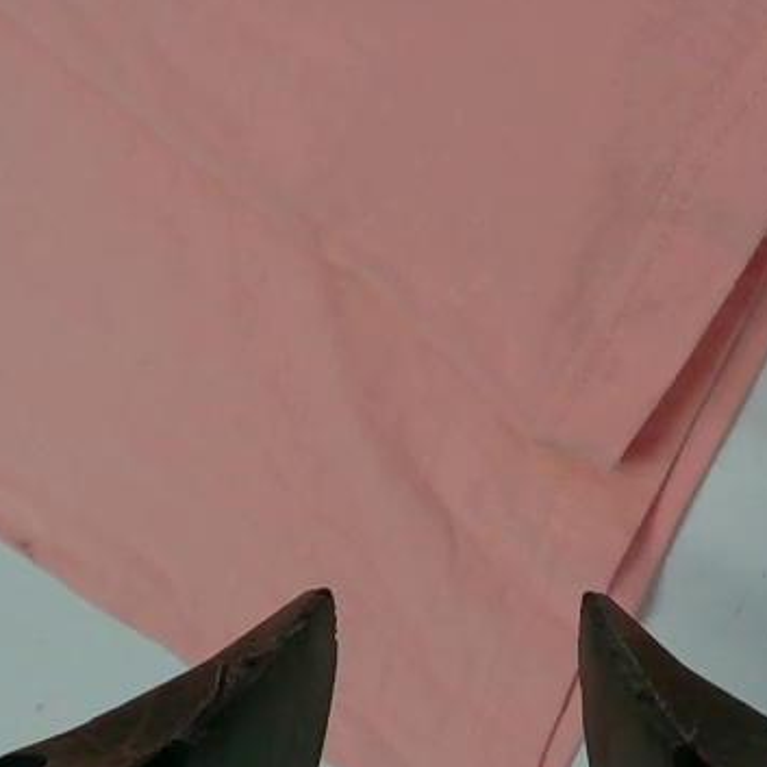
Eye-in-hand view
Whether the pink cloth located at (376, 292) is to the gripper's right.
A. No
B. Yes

A

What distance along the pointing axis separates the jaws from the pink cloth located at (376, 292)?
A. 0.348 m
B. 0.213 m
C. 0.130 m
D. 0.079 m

C

